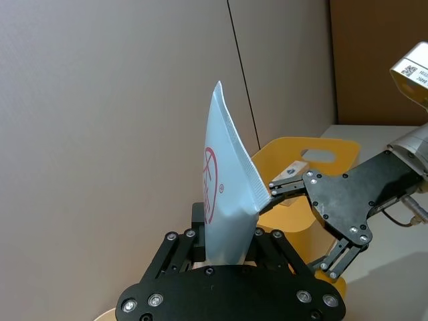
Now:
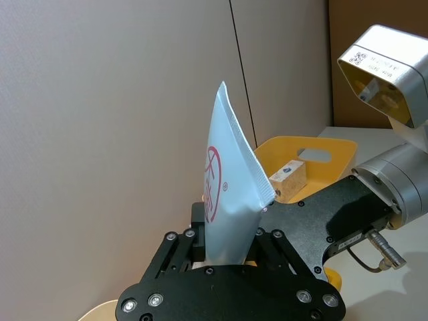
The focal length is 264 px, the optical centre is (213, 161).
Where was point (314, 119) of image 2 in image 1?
[318, 118]
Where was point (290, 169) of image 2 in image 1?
[294, 170]
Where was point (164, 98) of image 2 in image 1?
[165, 105]
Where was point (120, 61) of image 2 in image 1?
[120, 70]
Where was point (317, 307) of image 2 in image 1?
on the gripper
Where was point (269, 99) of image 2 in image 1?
[271, 101]
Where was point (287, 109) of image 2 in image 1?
[290, 109]
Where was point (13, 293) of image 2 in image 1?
[22, 301]
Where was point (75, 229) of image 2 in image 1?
[80, 237]
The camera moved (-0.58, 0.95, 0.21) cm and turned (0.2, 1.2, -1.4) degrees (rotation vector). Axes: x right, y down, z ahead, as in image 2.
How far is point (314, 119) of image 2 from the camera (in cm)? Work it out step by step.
In image 1: (318, 118)
Lens distortion: small
Corrected for the turn = (318, 118) rotated by (-0.2, -1.2, 1.4) degrees = (313, 122)
Disparity in y = 122 - 119 = 3 px, too small to triangulate
Estimated depth ≈ 84.4 cm
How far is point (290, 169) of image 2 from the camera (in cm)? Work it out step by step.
In image 1: (294, 170)
Lens distortion: small
Corrected for the turn = (294, 170) rotated by (-0.2, -1.2, 1.4) degrees = (288, 173)
Disparity in y = 173 - 169 = 4 px, too small to triangulate
Estimated depth ≈ 60.0 cm
